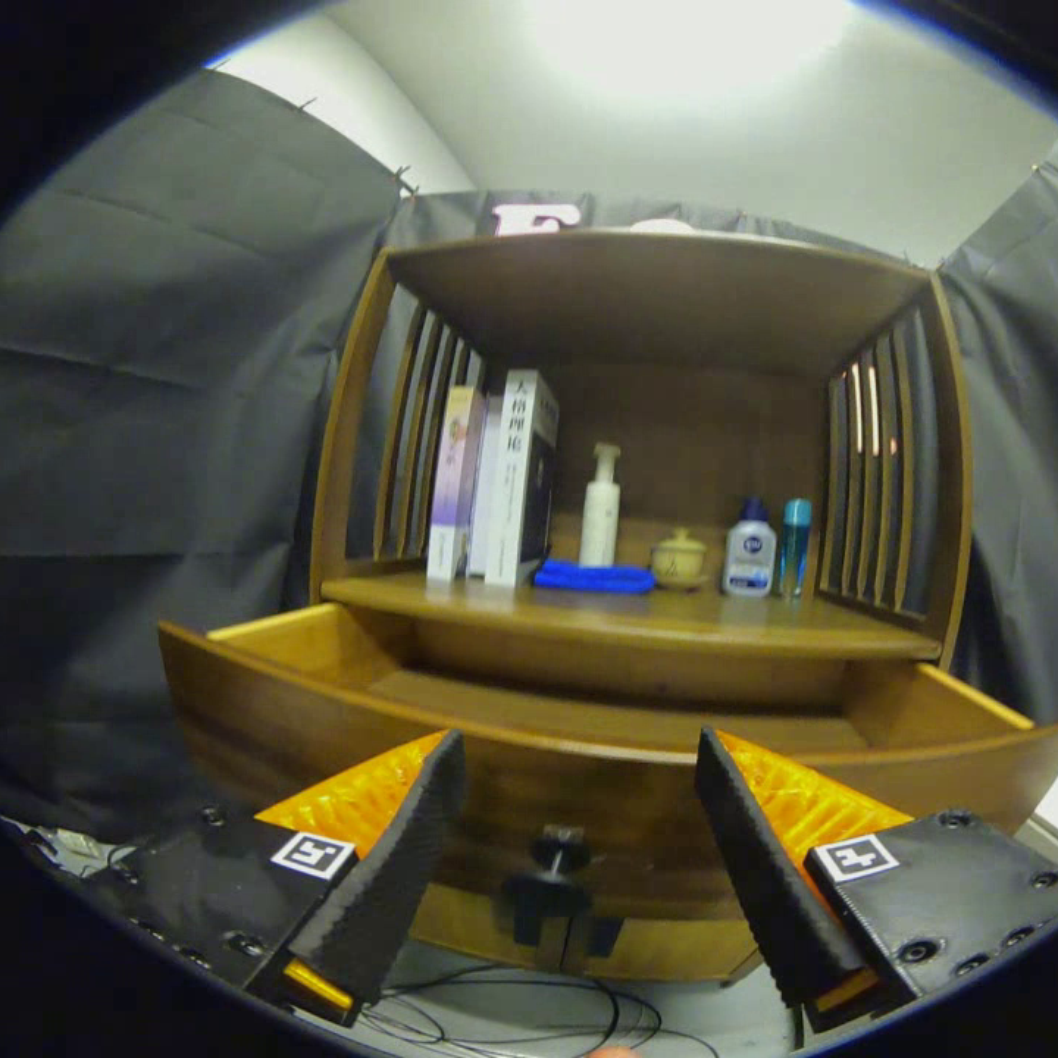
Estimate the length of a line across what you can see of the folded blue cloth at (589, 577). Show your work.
Physical size ~ 13.4 cm
Opposite edges: (534, 573), (656, 583)
Size in pixels = sqrt((656 - 534)**2 + (583 - 573)**2) = 122 px
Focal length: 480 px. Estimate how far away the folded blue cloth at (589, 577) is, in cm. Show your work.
Distance = focal length * physical size / size in pixels = 480 * 13.4 / 122 = 52.7 cm
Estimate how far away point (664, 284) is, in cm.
42.2
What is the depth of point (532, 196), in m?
1.08
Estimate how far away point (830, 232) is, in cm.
121.9
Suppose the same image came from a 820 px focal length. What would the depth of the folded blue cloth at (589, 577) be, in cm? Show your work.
Distance = focal length * physical size / size in pixels = 820 * 13.4 / 122 = 90.1 cm
